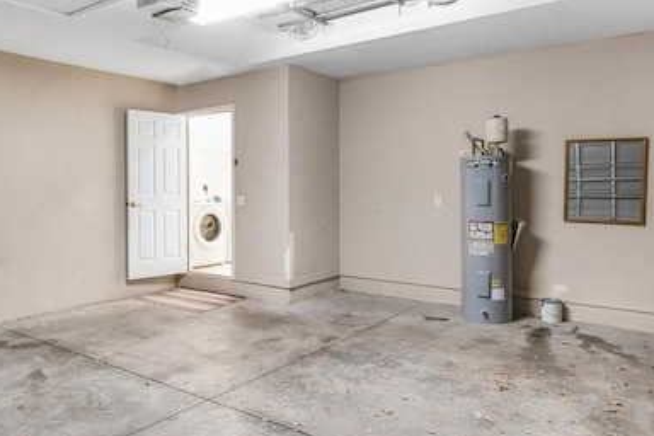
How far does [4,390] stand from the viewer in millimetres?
2889

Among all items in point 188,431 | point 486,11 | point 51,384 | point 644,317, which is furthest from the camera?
point 644,317

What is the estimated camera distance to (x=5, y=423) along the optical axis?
8.20 ft

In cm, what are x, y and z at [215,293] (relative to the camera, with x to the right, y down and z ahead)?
(-137, 91, 582)

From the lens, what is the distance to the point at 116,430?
2.49m

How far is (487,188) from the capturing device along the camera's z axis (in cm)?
471

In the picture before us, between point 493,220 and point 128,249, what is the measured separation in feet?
12.8

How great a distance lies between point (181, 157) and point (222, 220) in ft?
4.61

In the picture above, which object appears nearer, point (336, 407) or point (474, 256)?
point (336, 407)

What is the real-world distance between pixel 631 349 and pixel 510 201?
1466 mm

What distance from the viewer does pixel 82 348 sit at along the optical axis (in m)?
3.74

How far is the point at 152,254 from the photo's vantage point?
5.71m

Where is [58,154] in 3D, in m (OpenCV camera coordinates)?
(-2.86, -0.68, 4.84)

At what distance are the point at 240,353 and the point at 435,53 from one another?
338cm

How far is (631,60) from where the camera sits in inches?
180

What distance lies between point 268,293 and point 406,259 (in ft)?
5.25

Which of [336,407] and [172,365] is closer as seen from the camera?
[336,407]

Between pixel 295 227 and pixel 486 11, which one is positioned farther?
pixel 295 227

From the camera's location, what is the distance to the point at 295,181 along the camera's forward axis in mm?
5386

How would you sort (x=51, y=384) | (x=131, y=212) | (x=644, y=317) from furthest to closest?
(x=131, y=212), (x=644, y=317), (x=51, y=384)

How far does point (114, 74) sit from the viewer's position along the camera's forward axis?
5.35 m

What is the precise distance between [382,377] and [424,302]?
2282 mm

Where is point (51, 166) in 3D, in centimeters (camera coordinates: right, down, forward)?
(-290, -55, 478)
